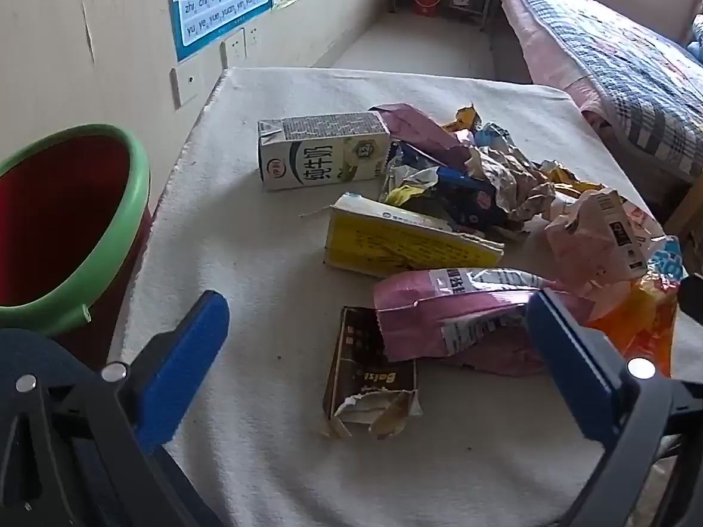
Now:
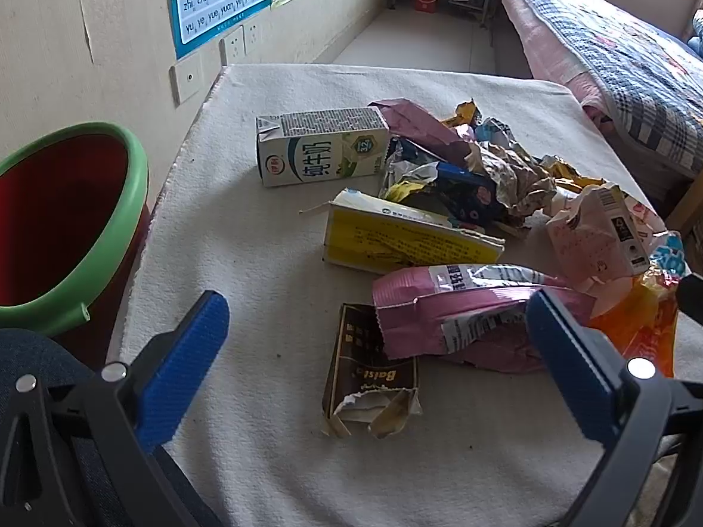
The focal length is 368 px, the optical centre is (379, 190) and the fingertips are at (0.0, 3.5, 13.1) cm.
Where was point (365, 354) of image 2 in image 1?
[366, 356]
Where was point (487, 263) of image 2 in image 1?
[486, 267]
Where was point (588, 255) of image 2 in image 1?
[586, 259]
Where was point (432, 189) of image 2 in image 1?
[432, 193]
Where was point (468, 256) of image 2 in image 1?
[467, 259]
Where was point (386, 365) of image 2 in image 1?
[386, 367]
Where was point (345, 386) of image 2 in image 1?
[346, 388]
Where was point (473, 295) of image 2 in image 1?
[473, 298]
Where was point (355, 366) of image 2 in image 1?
[356, 368]
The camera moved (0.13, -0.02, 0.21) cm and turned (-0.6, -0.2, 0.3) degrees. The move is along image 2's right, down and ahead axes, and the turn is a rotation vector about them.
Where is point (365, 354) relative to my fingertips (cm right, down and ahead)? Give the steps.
Same point in image 1: (366, 356)
Lens distortion: small
With the camera's turn undone = (366, 356) rotated by (0.6, 0.2, -0.3) degrees = (368, 351)
Shift in x = 368 − 365 = 3 px, too small to triangulate
Depth by eye ≈ 19.9 cm
Right of the camera ≈ -0.8 cm
Down from the camera ≈ 9.6 cm
From the fingertips = (right, down, depth) − fingertips = (-0.8, 9.6, 19.9) − (0.0, 3.5, 13.1) = (-0.8, 6.1, 6.8) cm
Would the fingertips close on that exact spot? no
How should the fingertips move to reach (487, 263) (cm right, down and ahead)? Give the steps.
Same point in image 1: (486, 267)
Lens distortion: small
With the camera's turn undone = (486, 267) rotated by (0.6, 0.2, -0.3) degrees = (488, 262)
Shift in x = 488 − 487 = 1 px, too small to triangulate
Depth by eye ≈ 22.9 cm
Right of the camera ≈ 7.0 cm
Down from the camera ≈ 4.7 cm
From the fingertips = (right, down, depth) − fingertips = (7.0, 4.7, 22.9) − (0.0, 3.5, 13.1) = (7.0, 1.2, 9.8) cm
Would the fingertips close on that exact spot? no
